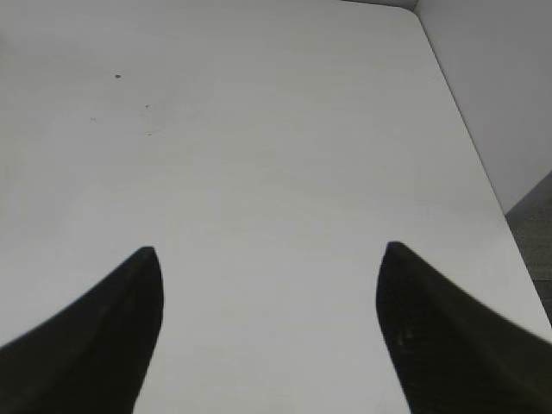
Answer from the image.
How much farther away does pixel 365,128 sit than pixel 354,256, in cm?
9.8cm
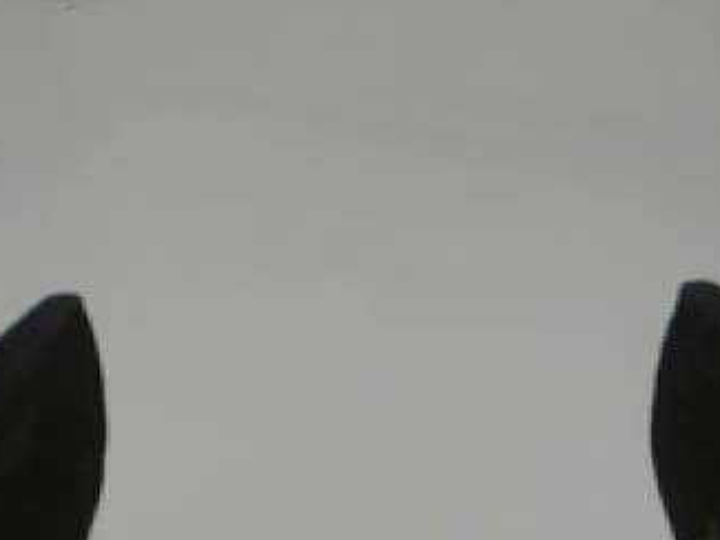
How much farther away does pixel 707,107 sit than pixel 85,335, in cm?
31.2cm
